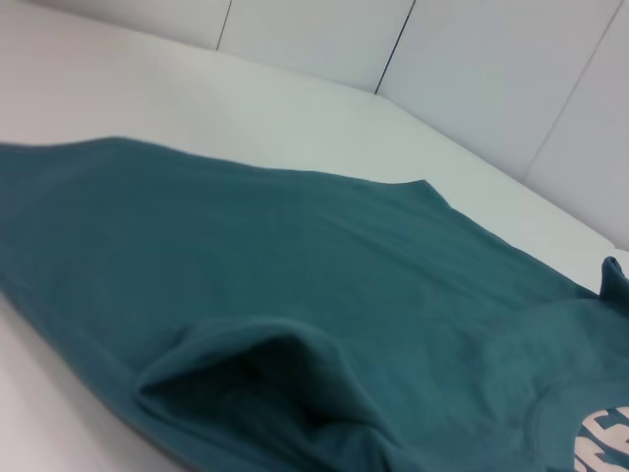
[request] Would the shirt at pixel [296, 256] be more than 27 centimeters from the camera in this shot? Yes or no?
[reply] Yes
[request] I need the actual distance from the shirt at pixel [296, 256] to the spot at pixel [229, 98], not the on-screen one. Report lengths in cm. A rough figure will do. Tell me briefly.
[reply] From the shirt at pixel [296, 256] to the spot at pixel [229, 98] it is 40 centimeters.
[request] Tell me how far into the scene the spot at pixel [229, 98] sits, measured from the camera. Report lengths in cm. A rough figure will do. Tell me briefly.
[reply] The distance from the camera to the spot at pixel [229, 98] is 78 centimeters.
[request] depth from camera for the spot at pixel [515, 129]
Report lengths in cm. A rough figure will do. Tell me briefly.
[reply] Relative to the camera, the spot at pixel [515, 129] sits at a depth of 103 centimeters.
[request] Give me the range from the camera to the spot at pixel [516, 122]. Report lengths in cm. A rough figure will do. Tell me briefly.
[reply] Looking through the camera, the spot at pixel [516, 122] is about 103 centimeters away.
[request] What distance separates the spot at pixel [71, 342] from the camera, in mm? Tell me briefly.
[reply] Looking through the camera, the spot at pixel [71, 342] is about 270 millimeters away.
